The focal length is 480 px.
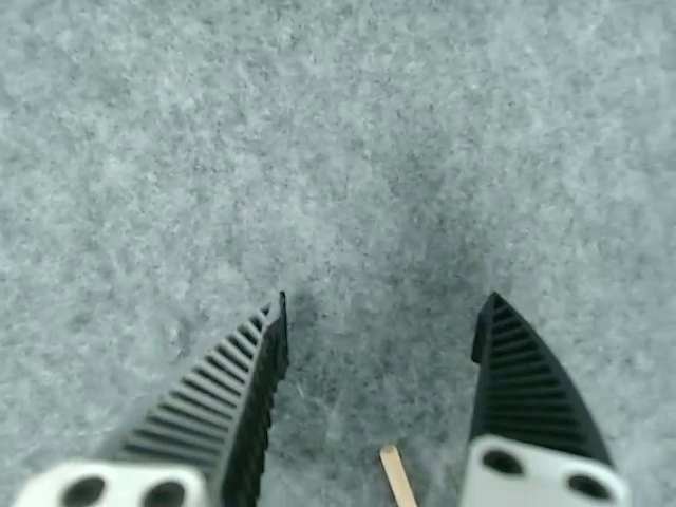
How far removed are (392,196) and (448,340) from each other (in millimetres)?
49

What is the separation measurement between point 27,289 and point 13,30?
0.205 ft

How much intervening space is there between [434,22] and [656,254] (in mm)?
111

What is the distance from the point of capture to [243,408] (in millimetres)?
86

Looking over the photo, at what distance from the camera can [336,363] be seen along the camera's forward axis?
141mm

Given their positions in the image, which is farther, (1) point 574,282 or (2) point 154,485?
(1) point 574,282

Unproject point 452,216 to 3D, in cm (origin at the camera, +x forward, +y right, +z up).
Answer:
(14.5, 3.5, 1.2)

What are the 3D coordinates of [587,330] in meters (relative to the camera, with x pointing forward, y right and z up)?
(0.162, 0.085, -0.025)

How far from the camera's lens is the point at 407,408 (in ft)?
0.485

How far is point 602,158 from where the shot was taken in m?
0.157

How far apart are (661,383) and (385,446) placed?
10.7 centimetres

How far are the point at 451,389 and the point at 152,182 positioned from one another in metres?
0.108

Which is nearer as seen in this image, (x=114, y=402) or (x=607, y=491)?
(x=607, y=491)

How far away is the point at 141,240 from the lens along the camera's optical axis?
12.4 centimetres

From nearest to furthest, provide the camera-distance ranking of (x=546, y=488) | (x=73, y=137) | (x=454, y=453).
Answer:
1. (x=546, y=488)
2. (x=73, y=137)
3. (x=454, y=453)

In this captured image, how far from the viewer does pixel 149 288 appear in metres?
0.126

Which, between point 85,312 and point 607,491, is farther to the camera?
point 85,312

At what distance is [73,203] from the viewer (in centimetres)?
12.0

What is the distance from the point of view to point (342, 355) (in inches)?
5.55

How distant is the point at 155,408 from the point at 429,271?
0.290 ft

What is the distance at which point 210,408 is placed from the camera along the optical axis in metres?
0.090

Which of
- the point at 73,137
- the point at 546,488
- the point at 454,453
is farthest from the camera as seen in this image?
the point at 454,453

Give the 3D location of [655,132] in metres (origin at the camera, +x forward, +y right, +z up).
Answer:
(0.162, 0.108, 0.042)
